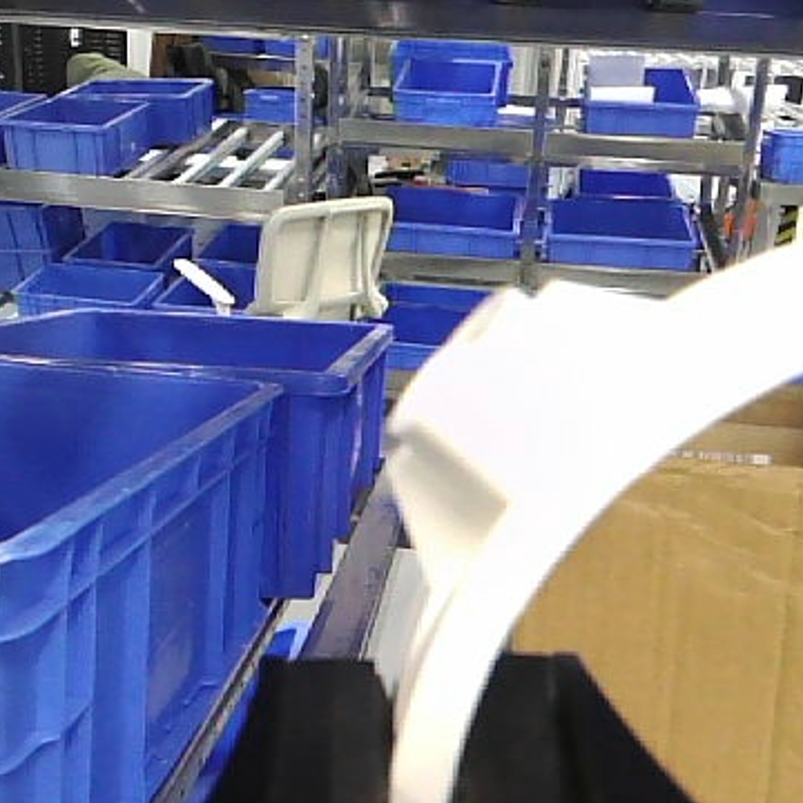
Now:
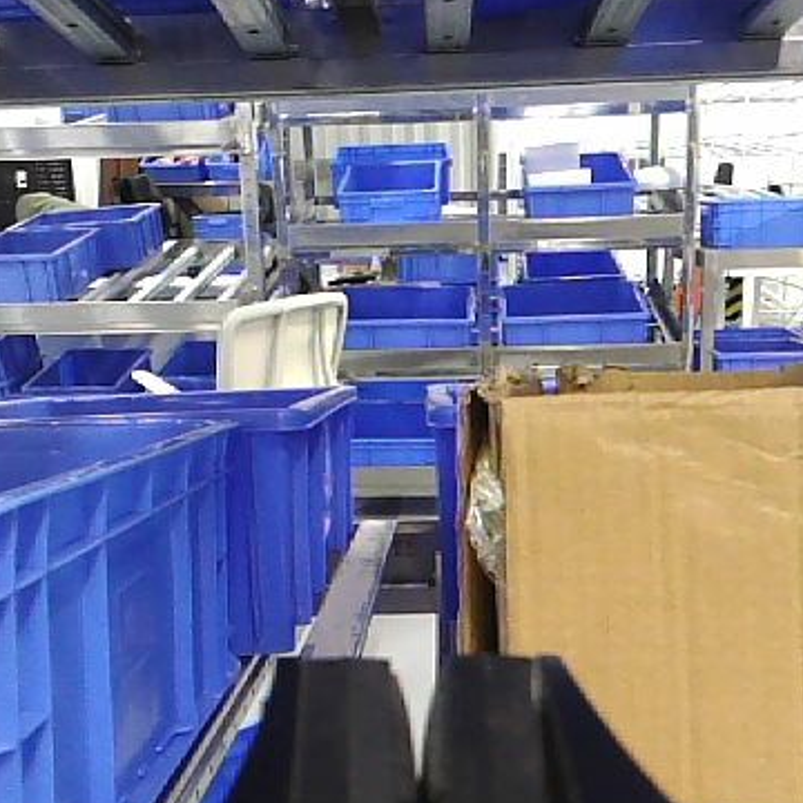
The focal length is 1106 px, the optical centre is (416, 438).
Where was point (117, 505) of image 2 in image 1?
[164, 490]
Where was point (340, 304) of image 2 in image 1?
[385, 210]
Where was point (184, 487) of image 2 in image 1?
[227, 461]
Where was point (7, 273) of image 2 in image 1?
[57, 142]
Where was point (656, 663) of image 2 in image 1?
[640, 701]
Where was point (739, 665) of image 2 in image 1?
[715, 712]
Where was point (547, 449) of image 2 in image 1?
hidden
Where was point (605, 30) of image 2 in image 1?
out of view
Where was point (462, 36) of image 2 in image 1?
out of view
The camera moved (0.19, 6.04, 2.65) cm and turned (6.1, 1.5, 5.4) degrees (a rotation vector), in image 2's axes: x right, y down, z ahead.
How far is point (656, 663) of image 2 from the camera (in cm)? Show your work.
In image 1: (640, 701)
Lens distortion: small
Corrected for the turn = (640, 701) rotated by (-6.1, -1.5, -5.4) degrees = (646, 805)
Parallax in y = 805 - 663 = 142 px
Pixels from centre = 805 - 438 = 367 px
Depth = (focal length * move down - pixels from centre * move ahead) / parallax = (1106 * 6.04 - 367 * 2.65) / 142 = (6680.24 - 972.55) / 142 = 5707.69 / 142 = 40.2 cm
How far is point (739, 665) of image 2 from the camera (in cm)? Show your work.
In image 1: (715, 712)
Lens distortion: small
Corrected for the turn = (715, 712) rotated by (-6.1, -1.5, -5.4) degrees = (724, 809)
Parallax in y = 809 - 665 = 144 px
Pixels from centre = 809 - 438 = 371 px
Depth = (focal length * move down - pixels from centre * move ahead) / parallax = (1106 * 6.04 - 371 * 2.65) / 144 = (6680.24 - 983.15) / 144 = 5697.09 / 144 = 39.6 cm
